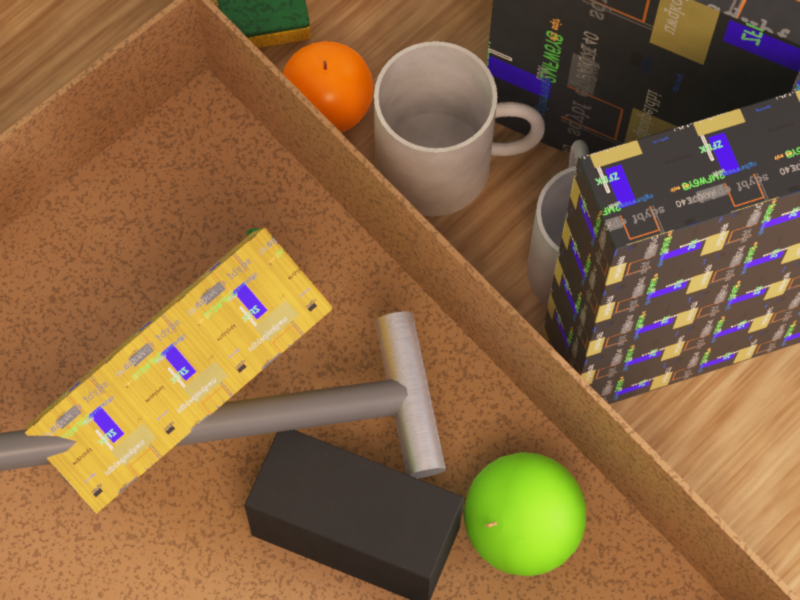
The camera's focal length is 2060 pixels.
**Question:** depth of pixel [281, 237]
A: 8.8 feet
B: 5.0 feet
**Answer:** B

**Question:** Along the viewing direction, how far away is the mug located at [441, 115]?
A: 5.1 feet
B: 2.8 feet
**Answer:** A

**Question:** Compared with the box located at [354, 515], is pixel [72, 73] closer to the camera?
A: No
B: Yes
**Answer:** A

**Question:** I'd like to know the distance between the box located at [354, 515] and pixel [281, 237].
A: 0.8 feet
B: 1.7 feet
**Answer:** A

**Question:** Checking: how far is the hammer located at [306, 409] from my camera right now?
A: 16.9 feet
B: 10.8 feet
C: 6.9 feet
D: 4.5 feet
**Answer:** D

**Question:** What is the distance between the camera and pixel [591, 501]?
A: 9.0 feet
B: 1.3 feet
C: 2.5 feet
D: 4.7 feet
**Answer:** D

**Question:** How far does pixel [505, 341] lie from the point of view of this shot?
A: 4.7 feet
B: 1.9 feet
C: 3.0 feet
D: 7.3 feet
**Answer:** A

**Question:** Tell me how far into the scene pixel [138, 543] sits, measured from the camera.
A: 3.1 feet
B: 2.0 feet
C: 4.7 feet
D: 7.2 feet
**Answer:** C

